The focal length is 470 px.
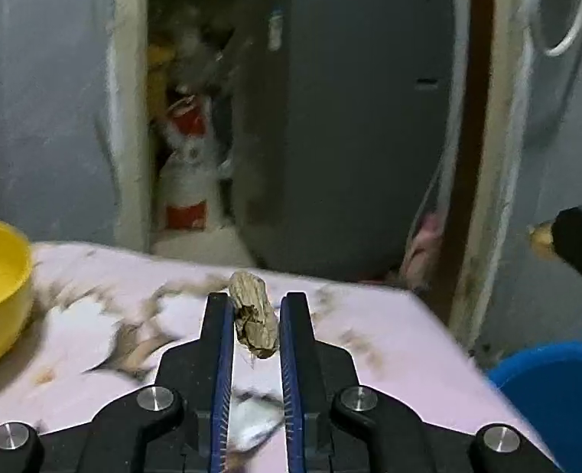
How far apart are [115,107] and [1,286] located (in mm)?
408

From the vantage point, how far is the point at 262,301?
0.129 meters

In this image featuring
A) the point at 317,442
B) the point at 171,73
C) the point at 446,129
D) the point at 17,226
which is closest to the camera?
the point at 317,442

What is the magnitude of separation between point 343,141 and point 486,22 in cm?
46.8

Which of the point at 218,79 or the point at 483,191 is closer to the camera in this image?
the point at 483,191

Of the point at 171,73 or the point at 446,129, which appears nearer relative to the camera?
the point at 446,129

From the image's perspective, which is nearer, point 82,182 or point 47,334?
point 47,334

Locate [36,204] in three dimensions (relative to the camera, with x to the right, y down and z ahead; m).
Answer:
(-0.388, -0.042, 0.644)

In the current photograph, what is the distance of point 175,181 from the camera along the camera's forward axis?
1586 millimetres

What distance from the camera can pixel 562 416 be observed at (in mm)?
461

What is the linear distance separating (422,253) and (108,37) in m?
0.983

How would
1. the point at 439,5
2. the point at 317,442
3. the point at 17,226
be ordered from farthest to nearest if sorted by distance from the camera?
the point at 439,5 > the point at 17,226 > the point at 317,442

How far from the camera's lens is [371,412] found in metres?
0.075

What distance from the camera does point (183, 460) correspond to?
0.216 ft

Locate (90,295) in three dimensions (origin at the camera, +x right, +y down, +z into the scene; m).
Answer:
(-0.142, 0.045, 0.314)

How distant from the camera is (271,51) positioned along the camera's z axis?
111.3 centimetres

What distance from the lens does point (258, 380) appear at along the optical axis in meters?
0.283

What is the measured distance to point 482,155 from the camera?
3.000ft

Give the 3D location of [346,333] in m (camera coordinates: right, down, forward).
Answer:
(0.040, 0.069, 0.329)

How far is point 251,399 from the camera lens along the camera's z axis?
271mm

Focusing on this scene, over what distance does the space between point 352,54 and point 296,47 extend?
5.80 inches

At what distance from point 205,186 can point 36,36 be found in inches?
42.96

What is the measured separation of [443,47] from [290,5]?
1.496ft
